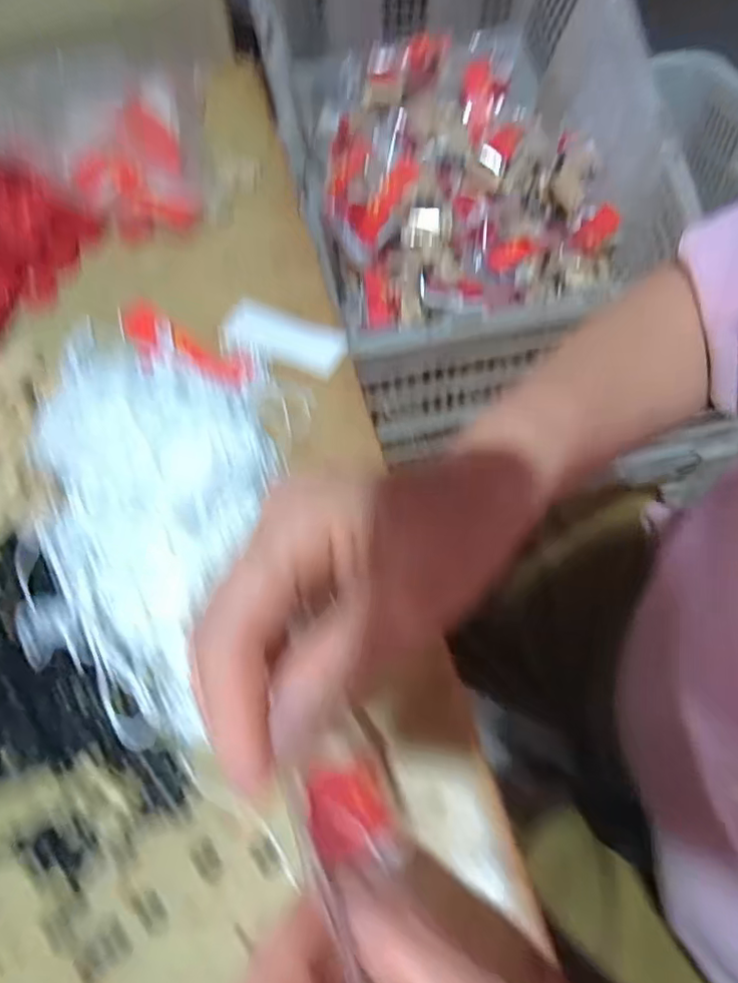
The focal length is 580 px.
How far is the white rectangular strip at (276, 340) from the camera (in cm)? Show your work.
Edge pixels: (224, 321), (344, 359)
Actual size ~ 8.6 cm
Size in pixels = sqrt((344 - 224)**2 + (359 - 321)**2) = 126 px
Distance = focal length * actual size / size in pixels = 580 * 8.6 / 126 = 39.6 cm
